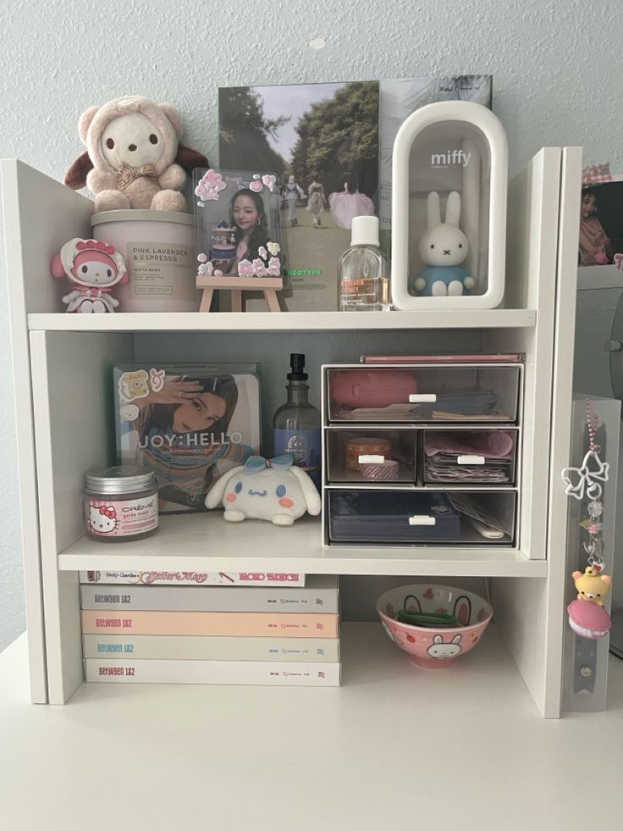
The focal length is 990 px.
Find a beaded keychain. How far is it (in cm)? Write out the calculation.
Location: (592, 573)
Edge pixels: (587, 401), (591, 638)
Size in pixels = √((591 − 587)² + (638 − 401)²) = 237 px
Actual size ≈ 17.9 cm
Depth = focal length × actual size / size in pixels = 990 × 17.9 / 237 = 74.8 cm
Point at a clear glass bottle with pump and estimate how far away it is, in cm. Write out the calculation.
Location: (298, 423)
Edge pixels: (291, 356), (318, 490)
Size in pixels = √((318 − 291)² + (490 − 356)²) = 137 px
Actual size ≈ 12.4 cm
Depth = focal length × actual size / size in pixels = 990 × 12.4 / 137 = 89.6 cm
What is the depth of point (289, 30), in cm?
90.7
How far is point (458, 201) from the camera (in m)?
0.79
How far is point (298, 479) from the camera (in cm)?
86.4
